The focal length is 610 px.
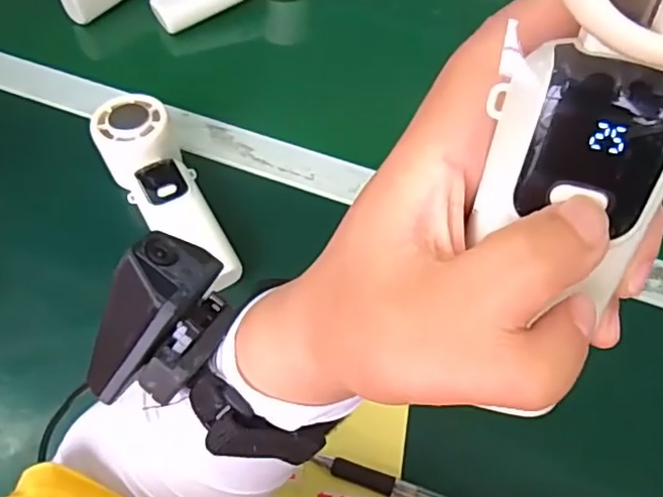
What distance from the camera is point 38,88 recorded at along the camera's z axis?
1.866ft

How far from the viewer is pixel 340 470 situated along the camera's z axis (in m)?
0.357

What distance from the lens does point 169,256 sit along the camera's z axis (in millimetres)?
215

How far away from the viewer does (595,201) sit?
0.447ft

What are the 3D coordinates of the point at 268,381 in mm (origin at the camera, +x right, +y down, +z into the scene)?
(-21, 45, 211)

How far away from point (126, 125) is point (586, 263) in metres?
0.400

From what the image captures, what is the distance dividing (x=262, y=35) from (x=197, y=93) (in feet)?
0.347

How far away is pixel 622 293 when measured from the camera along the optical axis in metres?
0.160

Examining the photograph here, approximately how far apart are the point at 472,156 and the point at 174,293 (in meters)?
0.110

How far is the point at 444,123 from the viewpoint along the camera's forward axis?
0.151 m

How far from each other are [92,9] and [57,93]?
10.3 cm

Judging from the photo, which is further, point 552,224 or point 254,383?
point 254,383

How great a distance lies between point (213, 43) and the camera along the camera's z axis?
643 mm

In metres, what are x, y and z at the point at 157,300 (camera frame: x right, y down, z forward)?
(-0.056, 0.017, 0.203)

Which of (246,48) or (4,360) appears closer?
(4,360)

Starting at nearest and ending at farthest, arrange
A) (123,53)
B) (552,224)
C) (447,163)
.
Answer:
1. (552,224)
2. (447,163)
3. (123,53)

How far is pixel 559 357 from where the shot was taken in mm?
126

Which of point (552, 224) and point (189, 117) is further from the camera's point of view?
point (189, 117)

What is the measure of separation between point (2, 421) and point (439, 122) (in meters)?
0.382

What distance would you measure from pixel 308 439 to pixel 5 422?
0.281 meters

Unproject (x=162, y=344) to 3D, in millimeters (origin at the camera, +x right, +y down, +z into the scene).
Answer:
(-57, 33, 213)

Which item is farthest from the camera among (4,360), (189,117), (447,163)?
(189,117)

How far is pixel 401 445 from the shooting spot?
36.7 cm
